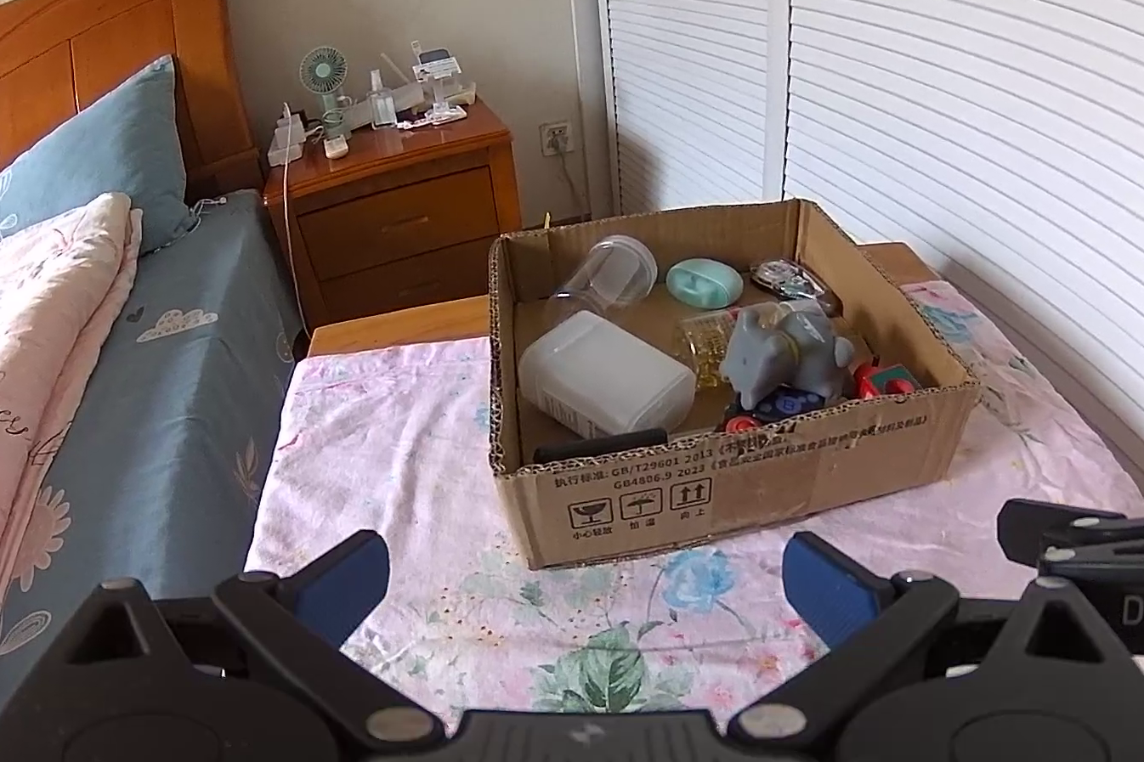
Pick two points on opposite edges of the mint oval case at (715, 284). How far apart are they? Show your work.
Physical span ≈ 5.8 cm
Endpoints: (665, 284), (743, 284)
Apparent span = 743 − 665 = 78 px
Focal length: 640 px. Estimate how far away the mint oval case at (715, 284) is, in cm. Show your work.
Depth = focal length × physical span / apparent span = 640 × 5.8 / 78 = 47.6 cm
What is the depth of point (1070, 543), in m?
0.11
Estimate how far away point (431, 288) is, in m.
1.25
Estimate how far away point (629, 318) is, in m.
0.47
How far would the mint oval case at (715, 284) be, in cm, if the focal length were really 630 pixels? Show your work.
Depth = focal length × physical span / apparent span = 630 × 5.8 / 78 = 46.8 cm
